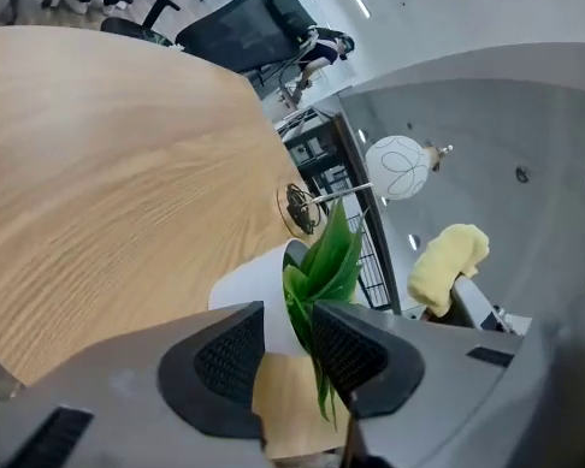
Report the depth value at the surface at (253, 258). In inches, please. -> It's 10.5 inches away.
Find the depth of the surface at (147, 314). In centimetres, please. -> Looks like 11.3 centimetres.
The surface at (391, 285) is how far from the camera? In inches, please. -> The camera is 47.5 inches from the surface at (391, 285).
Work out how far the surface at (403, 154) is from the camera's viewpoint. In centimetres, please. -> 28.0 centimetres or so.
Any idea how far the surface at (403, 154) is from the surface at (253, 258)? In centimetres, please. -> I get 31.3 centimetres.
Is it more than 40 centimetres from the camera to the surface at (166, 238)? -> Nope
